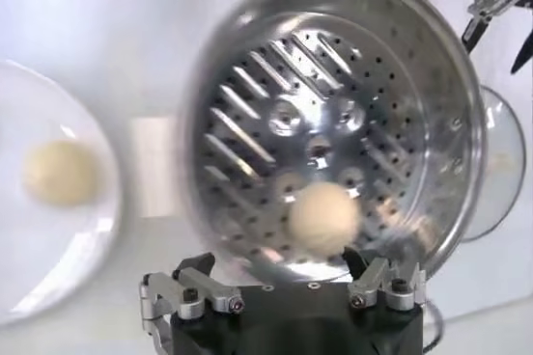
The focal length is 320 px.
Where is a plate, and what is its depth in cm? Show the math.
Position in the image: (0, 241)
Opposite edges: (37, 73), (37, 314)
Apparent size = 314 - 73 = 241 px
Actual size ~ 30.8 cm
Depth = focal length * actual size / apparent size = 320 * 30.8 / 241 = 40.9 cm
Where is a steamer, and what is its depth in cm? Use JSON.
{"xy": [270, 101], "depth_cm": 32.4}
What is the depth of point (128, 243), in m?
0.44
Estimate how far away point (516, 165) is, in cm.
59.9
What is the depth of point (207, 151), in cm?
31.0
